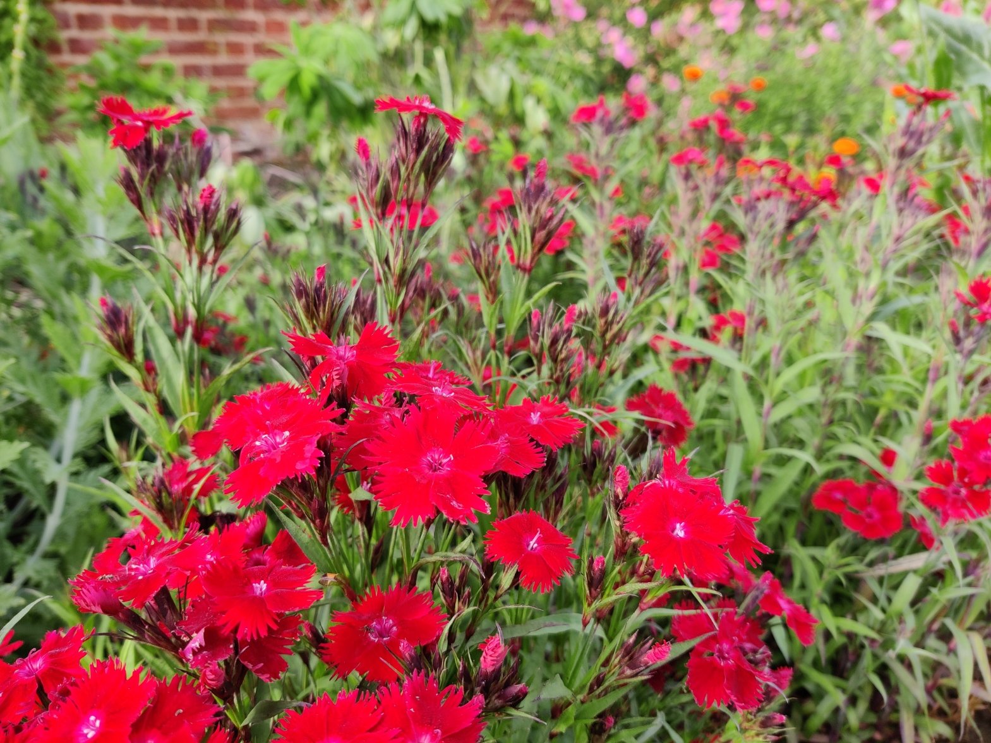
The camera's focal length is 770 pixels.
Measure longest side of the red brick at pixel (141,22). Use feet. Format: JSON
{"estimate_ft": 0.7}
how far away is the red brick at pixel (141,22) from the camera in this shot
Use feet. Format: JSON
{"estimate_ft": 8.8}
